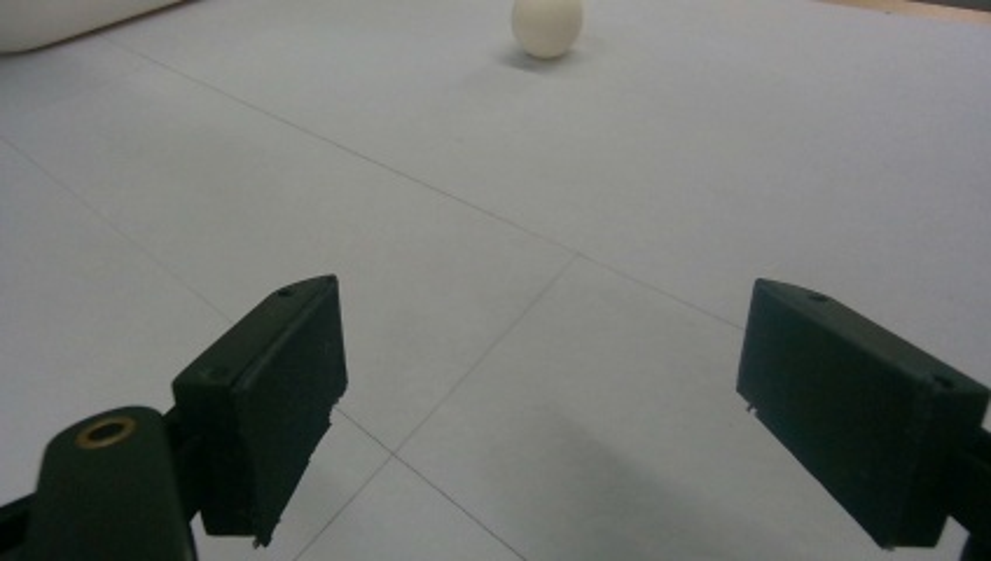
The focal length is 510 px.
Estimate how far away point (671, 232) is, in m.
0.188
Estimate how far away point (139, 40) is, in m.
0.342
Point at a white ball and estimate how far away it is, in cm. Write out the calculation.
Pixel: (552, 26)
Opposite edges: (513, 29), (580, 29)
Span in pixels = 580 - 513 = 67 px
Actual span ≈ 3.7 cm
Depth = focal length × actual span / span in pixels = 510 × 3.7 / 67 = 28.2 cm
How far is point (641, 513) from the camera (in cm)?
12.1
